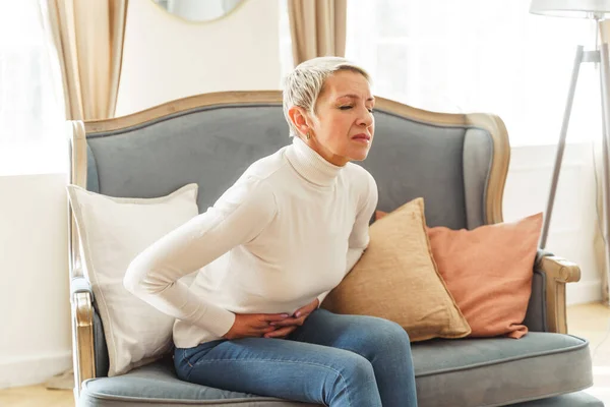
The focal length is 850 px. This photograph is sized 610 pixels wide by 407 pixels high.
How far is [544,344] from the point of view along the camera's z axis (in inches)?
89.4

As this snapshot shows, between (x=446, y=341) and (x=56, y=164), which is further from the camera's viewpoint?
(x=56, y=164)

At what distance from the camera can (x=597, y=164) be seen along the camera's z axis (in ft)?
14.3

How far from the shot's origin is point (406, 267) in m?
2.40

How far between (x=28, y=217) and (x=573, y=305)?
8.92ft

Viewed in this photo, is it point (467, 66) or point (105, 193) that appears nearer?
point (105, 193)

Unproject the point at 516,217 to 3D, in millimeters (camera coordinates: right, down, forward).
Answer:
(1055, 68, 4215)

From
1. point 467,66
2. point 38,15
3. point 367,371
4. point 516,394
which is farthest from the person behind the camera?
point 467,66

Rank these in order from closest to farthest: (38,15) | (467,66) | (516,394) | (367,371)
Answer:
(367,371) → (516,394) → (38,15) → (467,66)

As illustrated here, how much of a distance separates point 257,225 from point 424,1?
243 cm

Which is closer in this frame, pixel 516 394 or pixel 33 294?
pixel 516 394

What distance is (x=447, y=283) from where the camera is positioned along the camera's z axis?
2.49 metres

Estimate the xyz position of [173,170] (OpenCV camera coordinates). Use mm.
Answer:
(-386, -97, 2484)

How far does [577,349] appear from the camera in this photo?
2266mm

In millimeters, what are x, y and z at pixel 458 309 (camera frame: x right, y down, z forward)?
(429, 298, 2375)

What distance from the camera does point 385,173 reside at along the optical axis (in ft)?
8.85

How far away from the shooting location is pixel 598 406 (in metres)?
2.29

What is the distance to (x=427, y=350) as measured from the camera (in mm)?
2248

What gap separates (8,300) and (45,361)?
277 mm

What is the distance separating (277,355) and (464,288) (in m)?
0.76

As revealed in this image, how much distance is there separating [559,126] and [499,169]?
180 cm

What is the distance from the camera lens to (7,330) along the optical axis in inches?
126

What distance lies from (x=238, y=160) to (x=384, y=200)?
0.49 m
